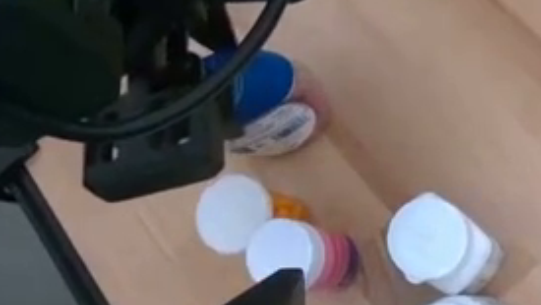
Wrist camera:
depth to the spot at (429, 176): 38.5 centimetres.
viewer distance to the spot at (329, 290): 37.9 centimetres.
foreground pick, the spot at (504, 292) vs the spot at (457, 258): The spot at (457, 258).
